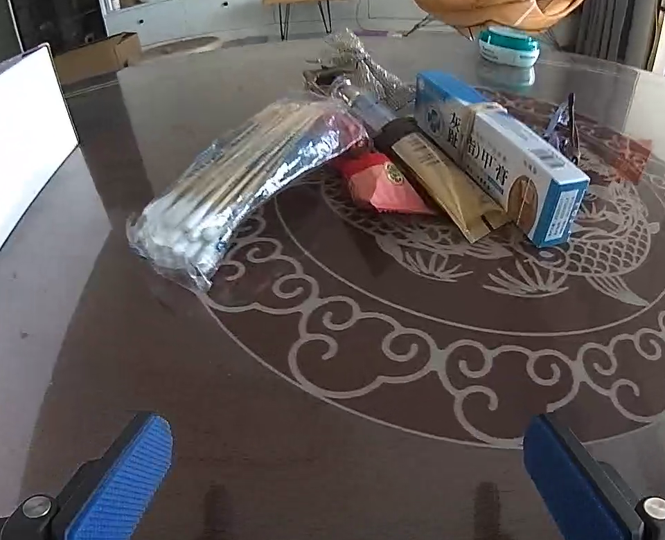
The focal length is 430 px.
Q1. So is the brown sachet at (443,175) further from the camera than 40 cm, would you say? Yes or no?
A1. no

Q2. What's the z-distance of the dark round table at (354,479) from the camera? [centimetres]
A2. ~12.6 cm

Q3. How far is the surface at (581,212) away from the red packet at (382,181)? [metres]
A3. ~0.124 m

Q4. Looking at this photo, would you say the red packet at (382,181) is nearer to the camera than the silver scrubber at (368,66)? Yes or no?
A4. yes

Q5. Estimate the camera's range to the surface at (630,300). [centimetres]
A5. ~17.1 cm

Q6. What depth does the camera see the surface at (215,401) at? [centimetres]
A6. ~14.9 cm

